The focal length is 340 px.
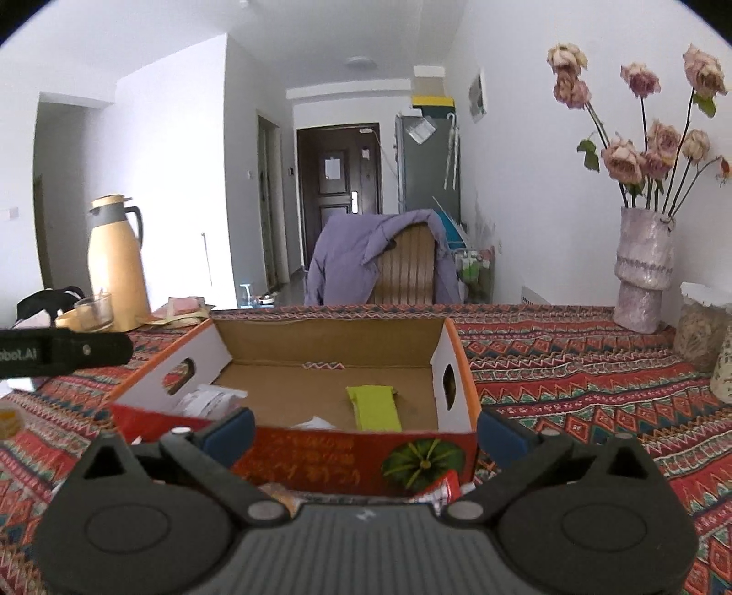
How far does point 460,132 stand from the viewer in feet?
8.255

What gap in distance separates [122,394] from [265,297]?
2.984 m

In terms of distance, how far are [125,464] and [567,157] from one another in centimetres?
131.3

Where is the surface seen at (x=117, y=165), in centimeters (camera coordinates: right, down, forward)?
(-242.2, -160.4, 234.3)

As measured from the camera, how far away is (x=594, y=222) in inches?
33.09

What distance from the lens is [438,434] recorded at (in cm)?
21.1

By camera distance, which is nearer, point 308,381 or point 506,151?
point 308,381

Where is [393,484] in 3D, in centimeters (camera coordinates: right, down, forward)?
(1.9, 11.3, 23.3)

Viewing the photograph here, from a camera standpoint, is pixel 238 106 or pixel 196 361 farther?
pixel 238 106

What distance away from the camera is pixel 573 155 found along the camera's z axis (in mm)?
891

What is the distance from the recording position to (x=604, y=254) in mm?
806

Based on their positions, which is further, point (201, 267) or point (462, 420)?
point (201, 267)

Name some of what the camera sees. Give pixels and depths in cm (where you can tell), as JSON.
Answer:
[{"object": "jar", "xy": [698, 325]}, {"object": "green packet", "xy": [373, 408], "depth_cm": 32.4}]

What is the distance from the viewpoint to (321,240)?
1267 mm

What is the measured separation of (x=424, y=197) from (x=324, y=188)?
2083mm

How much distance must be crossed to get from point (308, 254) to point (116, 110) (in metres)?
3.303

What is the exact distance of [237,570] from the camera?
3.9 centimetres

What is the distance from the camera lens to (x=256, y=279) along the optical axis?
3.296 metres
